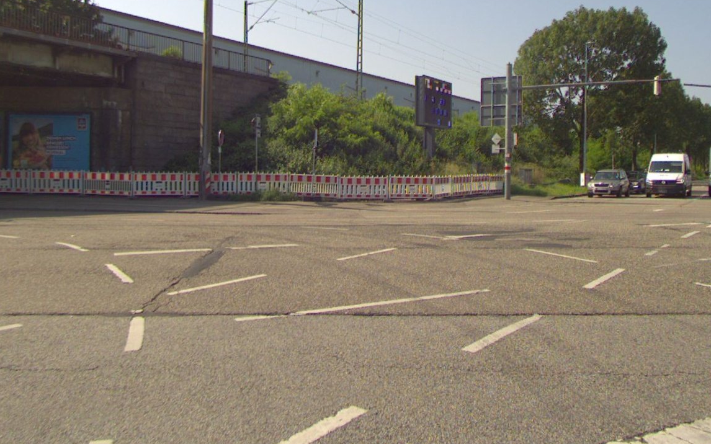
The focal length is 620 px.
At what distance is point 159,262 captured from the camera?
8.46m

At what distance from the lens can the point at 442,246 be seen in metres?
10.2

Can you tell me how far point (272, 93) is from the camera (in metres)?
34.1

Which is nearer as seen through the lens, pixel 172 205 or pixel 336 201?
pixel 172 205

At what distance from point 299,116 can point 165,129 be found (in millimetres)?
6438

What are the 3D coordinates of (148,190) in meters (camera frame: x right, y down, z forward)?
(-8.73, -1.27, 25.63)

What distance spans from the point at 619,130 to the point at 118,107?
45483mm

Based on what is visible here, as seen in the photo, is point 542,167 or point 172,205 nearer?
point 172,205

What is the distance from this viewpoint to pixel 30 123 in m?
26.3

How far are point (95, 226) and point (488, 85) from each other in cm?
2228

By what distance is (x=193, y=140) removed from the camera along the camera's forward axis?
1189 inches

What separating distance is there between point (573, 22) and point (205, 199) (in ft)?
106

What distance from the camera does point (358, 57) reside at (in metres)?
42.1

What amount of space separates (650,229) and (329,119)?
19914mm

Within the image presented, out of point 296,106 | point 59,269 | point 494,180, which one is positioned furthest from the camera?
point 494,180

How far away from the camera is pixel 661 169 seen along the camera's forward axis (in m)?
36.1

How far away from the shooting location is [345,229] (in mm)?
12976

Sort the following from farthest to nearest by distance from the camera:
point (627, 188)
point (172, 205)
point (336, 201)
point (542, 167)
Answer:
point (542, 167) > point (627, 188) > point (336, 201) > point (172, 205)

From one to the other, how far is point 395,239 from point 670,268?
4350 millimetres

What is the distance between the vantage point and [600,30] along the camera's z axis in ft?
138

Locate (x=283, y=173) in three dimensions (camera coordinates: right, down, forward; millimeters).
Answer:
(-3064, -2001, 26156)

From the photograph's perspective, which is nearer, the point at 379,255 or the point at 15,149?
the point at 379,255

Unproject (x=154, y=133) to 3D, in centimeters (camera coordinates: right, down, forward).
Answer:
(-939, -399, 2819)
